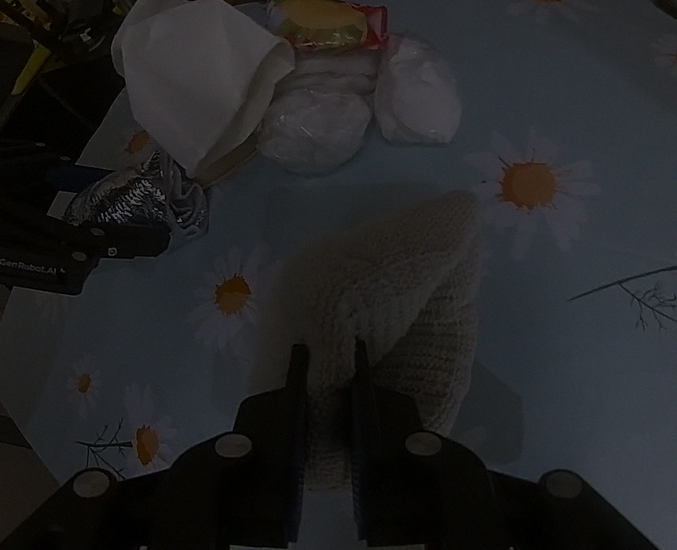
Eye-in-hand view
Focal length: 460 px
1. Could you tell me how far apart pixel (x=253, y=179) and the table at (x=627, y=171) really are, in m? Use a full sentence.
In the real scene, pixel (x=253, y=179) and the table at (x=627, y=171) are separated by 0.208 m, point to point.
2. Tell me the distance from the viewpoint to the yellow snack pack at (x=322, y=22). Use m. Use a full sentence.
The z-distance from the camera to the yellow snack pack at (x=322, y=22) is 0.211 m.
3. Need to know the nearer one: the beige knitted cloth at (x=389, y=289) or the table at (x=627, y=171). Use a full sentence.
Between the beige knitted cloth at (x=389, y=289) and the table at (x=627, y=171), the one more in the foreground is the beige knitted cloth.
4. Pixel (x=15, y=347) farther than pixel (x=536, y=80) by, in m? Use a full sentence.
The extra depth of pixel (x=15, y=347) over pixel (x=536, y=80) is 0.101 m.
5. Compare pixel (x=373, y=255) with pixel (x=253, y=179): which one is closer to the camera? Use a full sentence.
Of pixel (x=373, y=255) and pixel (x=253, y=179), the one in front from the camera's view is pixel (x=373, y=255).
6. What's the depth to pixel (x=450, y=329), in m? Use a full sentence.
Pixel (x=450, y=329) has a depth from the camera of 0.144 m.
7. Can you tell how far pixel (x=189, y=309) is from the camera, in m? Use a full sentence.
The range from the camera to pixel (x=189, y=309) is 0.250 m.
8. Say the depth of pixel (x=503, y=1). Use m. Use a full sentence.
From the viewpoint of this photo, pixel (x=503, y=1) is 0.247 m away.
